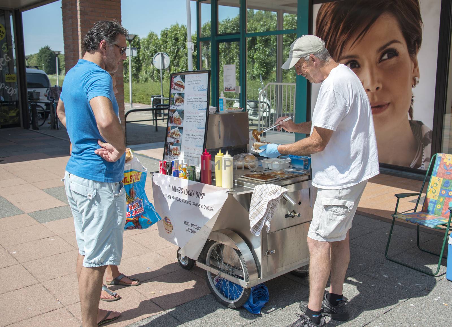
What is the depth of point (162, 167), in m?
3.568
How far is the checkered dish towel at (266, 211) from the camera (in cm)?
277.5
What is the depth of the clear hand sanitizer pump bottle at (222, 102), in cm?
383.8
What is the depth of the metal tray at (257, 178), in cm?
308.4
